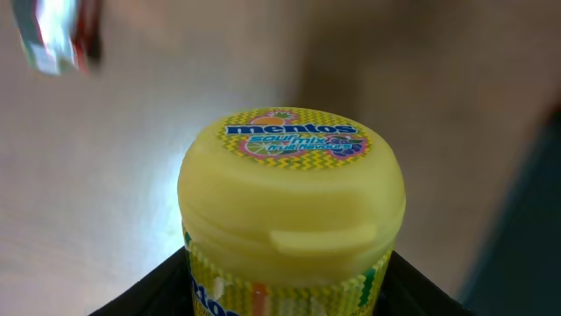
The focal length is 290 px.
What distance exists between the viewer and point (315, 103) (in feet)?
0.57

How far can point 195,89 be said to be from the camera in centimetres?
17.2

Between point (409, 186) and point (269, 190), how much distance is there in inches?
6.02

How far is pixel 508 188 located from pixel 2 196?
1.113ft

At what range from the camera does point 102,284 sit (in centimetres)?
20.6

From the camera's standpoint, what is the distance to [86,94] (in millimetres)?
173

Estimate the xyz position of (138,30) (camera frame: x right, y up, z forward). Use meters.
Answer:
(-0.084, 0.075, 0.164)

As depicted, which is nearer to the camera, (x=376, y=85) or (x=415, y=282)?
(x=415, y=282)

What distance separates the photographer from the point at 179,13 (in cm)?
16.2

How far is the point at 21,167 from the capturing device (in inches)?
7.28

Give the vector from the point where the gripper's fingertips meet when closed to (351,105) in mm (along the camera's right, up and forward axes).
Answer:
(43, 66, 79)

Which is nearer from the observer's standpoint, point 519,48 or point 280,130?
point 280,130

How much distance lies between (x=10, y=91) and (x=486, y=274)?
1.111 feet

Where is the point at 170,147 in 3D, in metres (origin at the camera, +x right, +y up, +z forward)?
(-0.071, 0.007, 0.181)

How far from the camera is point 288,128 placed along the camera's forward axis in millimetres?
87

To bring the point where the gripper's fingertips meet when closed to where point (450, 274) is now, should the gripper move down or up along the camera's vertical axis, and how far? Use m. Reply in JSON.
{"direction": "down", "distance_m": 0.050}

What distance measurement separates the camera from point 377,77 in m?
0.17

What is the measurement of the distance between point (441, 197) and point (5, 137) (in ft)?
0.94

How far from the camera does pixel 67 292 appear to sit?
208 millimetres

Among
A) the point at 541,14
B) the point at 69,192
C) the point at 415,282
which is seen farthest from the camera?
the point at 69,192

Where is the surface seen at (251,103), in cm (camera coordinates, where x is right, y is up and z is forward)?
(-1.9, 3.4, 17.4)

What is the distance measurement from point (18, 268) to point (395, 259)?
25.9 centimetres

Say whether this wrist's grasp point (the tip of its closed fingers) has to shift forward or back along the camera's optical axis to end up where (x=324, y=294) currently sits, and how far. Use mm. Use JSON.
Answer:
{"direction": "back", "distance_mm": 34}

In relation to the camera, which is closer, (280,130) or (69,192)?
(280,130)

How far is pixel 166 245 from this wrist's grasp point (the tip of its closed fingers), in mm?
133

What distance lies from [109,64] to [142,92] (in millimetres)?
25

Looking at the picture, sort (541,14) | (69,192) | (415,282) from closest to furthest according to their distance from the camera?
(415,282), (541,14), (69,192)
